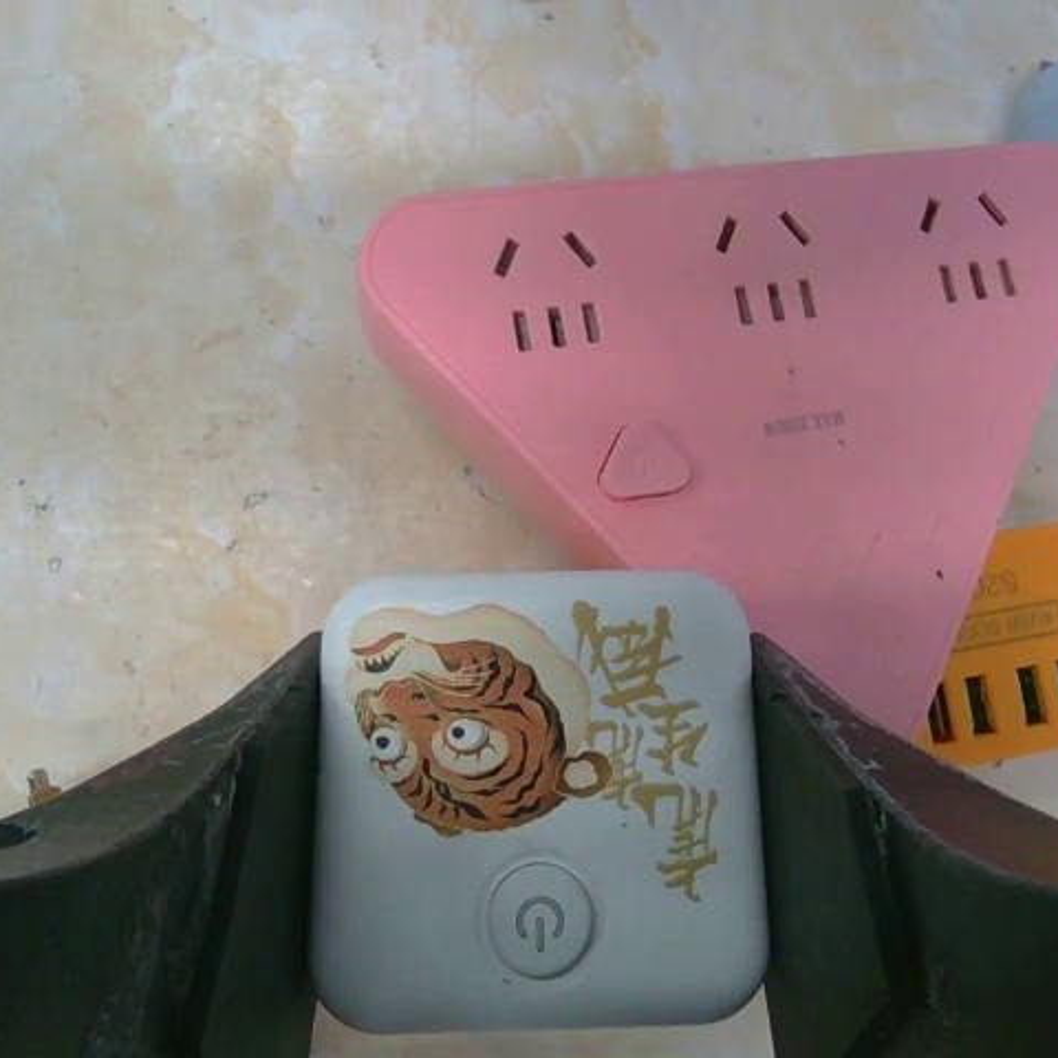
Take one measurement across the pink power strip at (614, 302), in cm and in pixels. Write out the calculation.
True span ≈ 12.6 cm
Edge pixels: (386, 216), (1021, 455)
Span in pixels = √((1021 − 386)² + (455 − 216)²) = 678 px
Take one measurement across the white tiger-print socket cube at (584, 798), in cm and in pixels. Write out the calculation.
True span ≈ 5.4 cm
Edge pixels: (319, 805), (758, 795)
Span in pixels = √((758 − 319)² + (805 − 795)²) = 439 px
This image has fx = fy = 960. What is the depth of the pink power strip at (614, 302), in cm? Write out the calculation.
Depth = focal length × true span ÷ span in pixels = 960 × 12.6 ÷ 678 = 17.8 cm
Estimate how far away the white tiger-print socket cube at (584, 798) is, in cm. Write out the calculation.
Depth = focal length × true span ÷ span in pixels = 960 × 5.4 ÷ 439 = 11.8 cm
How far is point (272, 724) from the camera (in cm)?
11.0
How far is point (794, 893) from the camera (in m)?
0.116
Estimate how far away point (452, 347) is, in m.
0.170
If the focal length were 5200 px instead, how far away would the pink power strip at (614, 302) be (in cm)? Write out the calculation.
Depth = focal length × true span ÷ span in pixels = 5200 × 12.6 ÷ 678 = 96.6 cm
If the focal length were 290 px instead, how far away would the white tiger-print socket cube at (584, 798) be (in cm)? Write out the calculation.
Depth = focal length × true span ÷ span in pixels = 290 × 5.4 ÷ 439 = 3.6 cm
